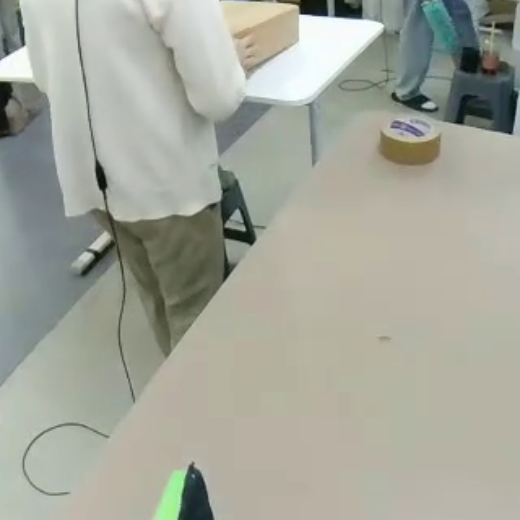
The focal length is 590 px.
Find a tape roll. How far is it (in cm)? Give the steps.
Pixel: (411, 142)
Opposite edges: (381, 141), (439, 141)
Apparent size = 439 - 381 = 58 px
Actual size ≈ 10.4 cm
Distance = focal length × actual size / apparent size = 590 × 10.4 / 58 = 105.8 cm
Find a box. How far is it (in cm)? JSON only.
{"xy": [264, 20], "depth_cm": 134.9}
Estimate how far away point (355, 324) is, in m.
0.751
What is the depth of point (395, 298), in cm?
78.0
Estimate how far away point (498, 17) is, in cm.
305.8
